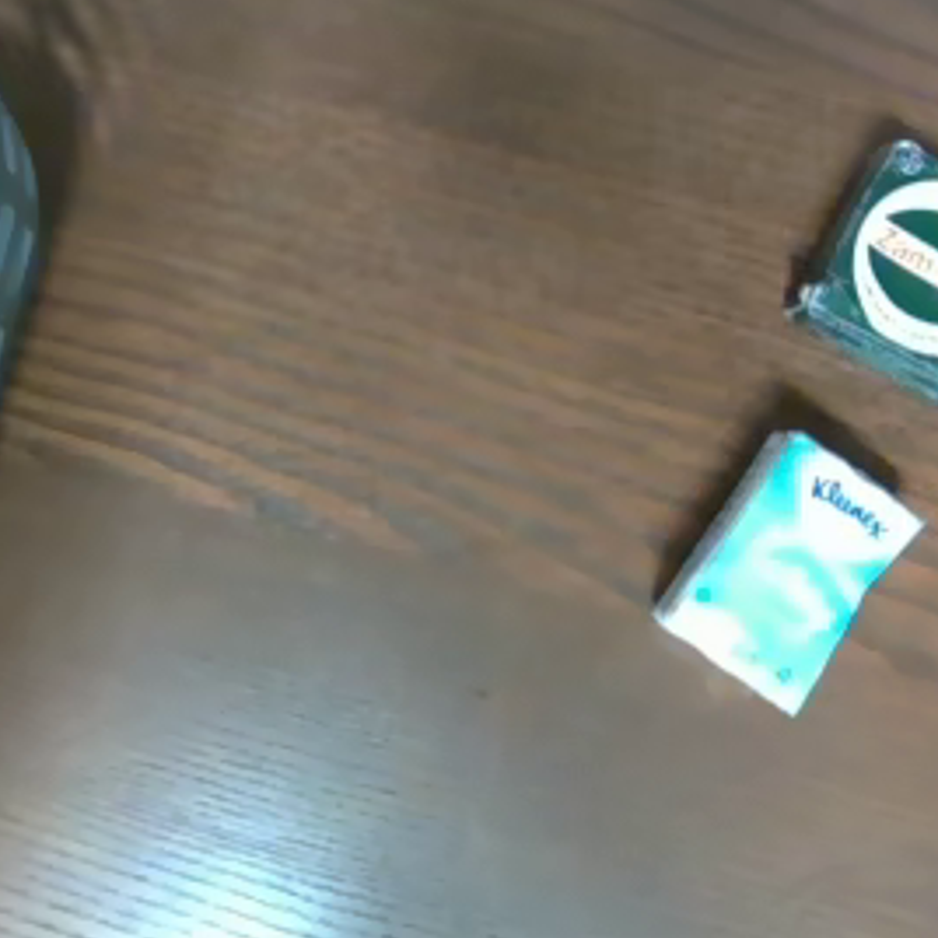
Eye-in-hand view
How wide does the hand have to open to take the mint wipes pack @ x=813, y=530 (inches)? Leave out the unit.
2.0
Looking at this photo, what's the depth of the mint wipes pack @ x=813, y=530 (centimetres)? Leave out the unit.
34.8
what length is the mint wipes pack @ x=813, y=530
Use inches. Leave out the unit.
2.9
